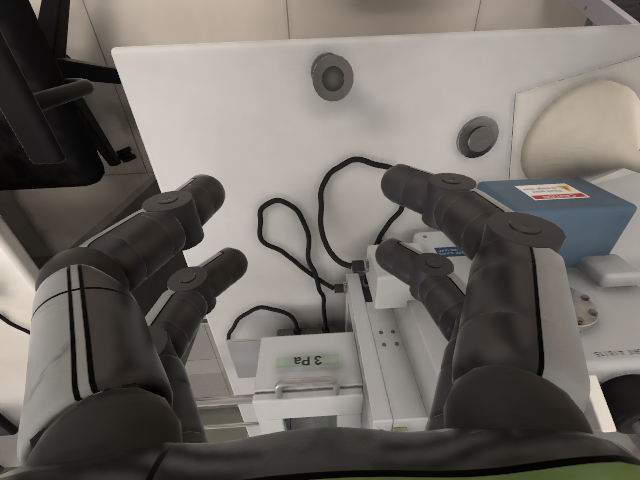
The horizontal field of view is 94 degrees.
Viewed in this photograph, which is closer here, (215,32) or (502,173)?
(502,173)

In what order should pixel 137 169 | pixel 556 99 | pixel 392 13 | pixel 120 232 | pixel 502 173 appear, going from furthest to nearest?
pixel 137 169, pixel 392 13, pixel 502 173, pixel 556 99, pixel 120 232

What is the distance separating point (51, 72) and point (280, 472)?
84.7 cm

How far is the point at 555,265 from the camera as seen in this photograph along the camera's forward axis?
6.4 centimetres

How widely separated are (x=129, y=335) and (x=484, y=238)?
85mm

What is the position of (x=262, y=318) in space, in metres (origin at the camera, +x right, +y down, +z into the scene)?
(-0.115, 0.157, 0.594)

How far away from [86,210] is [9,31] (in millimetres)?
883

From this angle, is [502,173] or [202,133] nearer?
[202,133]

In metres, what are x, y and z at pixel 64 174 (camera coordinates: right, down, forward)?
(-0.575, -0.147, 0.668)

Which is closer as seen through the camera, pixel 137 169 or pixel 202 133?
pixel 202 133

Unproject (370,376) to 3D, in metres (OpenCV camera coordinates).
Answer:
(0.061, 0.165, 0.359)

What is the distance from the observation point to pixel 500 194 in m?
0.352

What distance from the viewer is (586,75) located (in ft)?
1.228

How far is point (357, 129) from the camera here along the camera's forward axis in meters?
0.401

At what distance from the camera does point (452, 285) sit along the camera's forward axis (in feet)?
0.369

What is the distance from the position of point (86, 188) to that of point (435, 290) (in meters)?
1.488

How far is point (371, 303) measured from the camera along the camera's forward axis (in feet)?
1.503

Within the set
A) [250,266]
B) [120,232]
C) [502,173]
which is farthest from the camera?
[250,266]

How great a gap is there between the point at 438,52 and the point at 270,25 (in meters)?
0.793

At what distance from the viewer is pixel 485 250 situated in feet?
0.241

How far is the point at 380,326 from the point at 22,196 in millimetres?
1546

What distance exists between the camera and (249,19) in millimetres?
925

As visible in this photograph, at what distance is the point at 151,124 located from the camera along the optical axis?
0.386m
